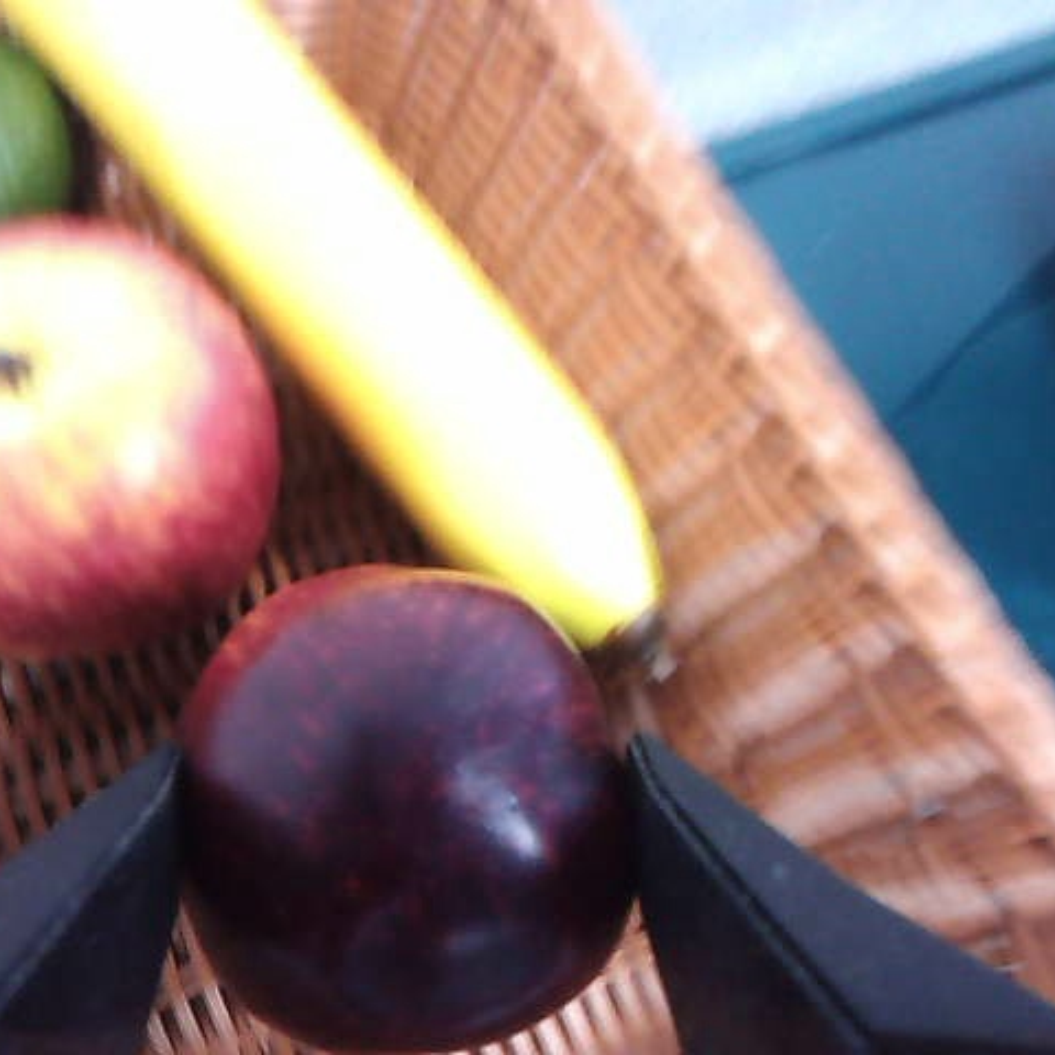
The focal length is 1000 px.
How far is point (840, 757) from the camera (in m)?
0.160
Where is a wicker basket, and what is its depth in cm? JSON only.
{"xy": [790, 506], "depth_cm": 15.9}
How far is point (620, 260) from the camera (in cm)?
18.0
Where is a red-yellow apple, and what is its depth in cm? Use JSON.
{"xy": [42, 431], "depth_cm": 13.9}
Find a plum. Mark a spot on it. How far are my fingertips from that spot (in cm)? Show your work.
Where the fingertips would meet: at (420, 768), depth: about 12.3 cm
Plum: at (396, 836), depth: about 9.8 cm
Ahead = object depth - fingertip depth = 9.8 - 12.3 = -2.5 cm
Right of the fingertips: about -0.3 cm
Down from the fingertips: about 0.1 cm
Total distance = sqrt(ahead^2 + right^2 + down^2) = sqrt((-2.5)^2 + (-0.3)^2 + 0.1^2) = 2.5 cm
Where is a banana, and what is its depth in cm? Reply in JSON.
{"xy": [352, 284], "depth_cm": 17.5}
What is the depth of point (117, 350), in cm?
14.4
